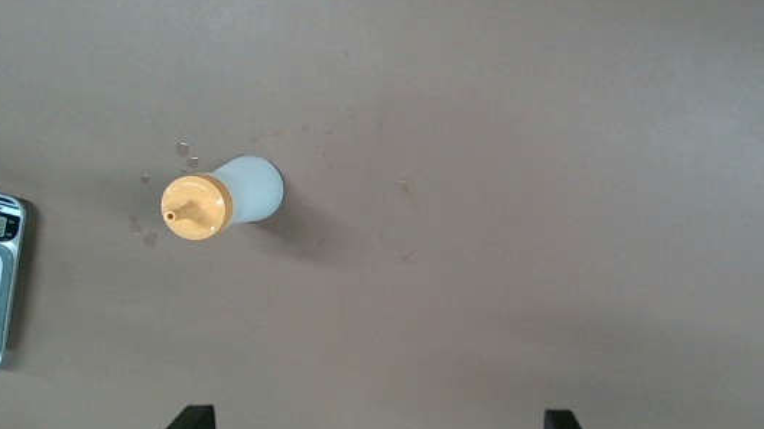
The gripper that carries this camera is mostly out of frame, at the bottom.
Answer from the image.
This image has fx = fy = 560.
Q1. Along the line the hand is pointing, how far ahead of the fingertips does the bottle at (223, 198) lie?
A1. 29.6 centimetres

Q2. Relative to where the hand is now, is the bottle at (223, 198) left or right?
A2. left

